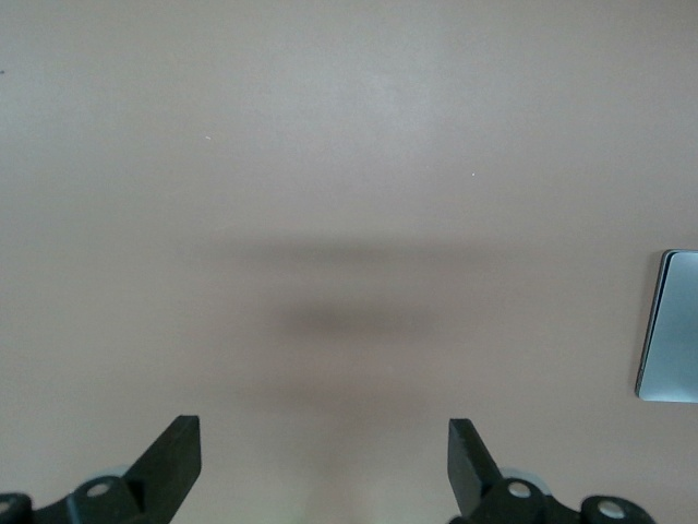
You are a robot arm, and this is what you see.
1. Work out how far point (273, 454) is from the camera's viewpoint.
61.9 centimeters
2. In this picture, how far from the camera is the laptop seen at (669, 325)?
55.0 centimeters
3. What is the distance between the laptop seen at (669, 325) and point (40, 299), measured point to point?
84.5 centimeters
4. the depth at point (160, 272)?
56.0 centimeters
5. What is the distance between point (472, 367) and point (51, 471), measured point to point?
64.9 centimeters
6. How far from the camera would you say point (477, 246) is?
53.8 centimeters
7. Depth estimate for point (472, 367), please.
57.7 centimeters
